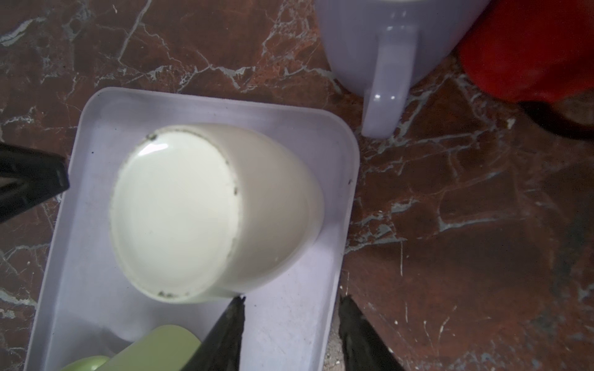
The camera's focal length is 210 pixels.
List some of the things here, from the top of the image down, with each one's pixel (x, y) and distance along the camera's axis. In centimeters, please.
light purple mug: [347, 12]; 9.0 cm
light purple tray: [87, 307]; 20.4 cm
light green cup: [169, 347]; 15.6 cm

